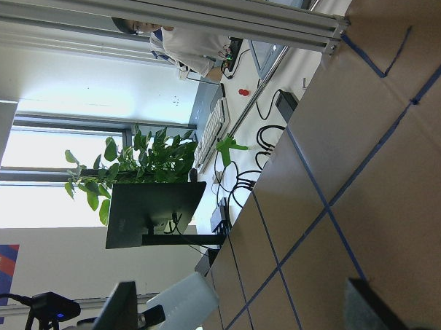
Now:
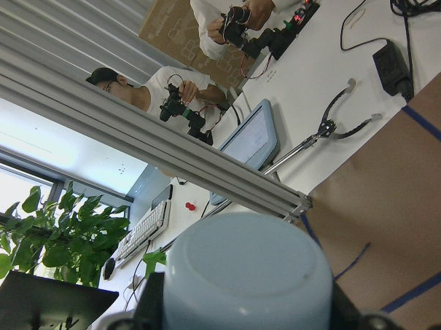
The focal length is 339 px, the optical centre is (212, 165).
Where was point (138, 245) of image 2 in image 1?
[210, 146]
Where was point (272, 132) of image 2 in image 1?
out of view
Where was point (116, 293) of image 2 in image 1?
[205, 183]
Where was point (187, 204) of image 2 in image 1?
[240, 90]
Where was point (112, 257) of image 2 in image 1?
[193, 167]
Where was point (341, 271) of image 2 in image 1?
[389, 66]
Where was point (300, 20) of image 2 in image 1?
out of view
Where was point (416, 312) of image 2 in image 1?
out of view
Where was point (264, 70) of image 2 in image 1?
out of view
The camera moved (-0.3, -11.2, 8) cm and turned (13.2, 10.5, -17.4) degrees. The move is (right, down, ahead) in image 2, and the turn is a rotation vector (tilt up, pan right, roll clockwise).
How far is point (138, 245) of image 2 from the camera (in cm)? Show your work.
Same point in image 1: (210, 146)
Lens distortion: small
Corrected for the turn = (210, 146) rotated by (-13.2, -10.5, 17.4) degrees = (141, 215)
Shift in y = 215 - 245 = -30 px
Pixels from centre = 215 - 165 = 50 px
Depth = (focal length * move down - pixels from centre * move ahead) / shift = (339 * (-11.2) - 50 * 8) / (-30) = (-3796.8 - 400) / (-30) = -4196.8 / (-30) = 139.9 cm
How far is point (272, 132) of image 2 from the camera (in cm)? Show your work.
Same point in image 1: out of view, so can't triangulate
Depth ~ 88.5 cm
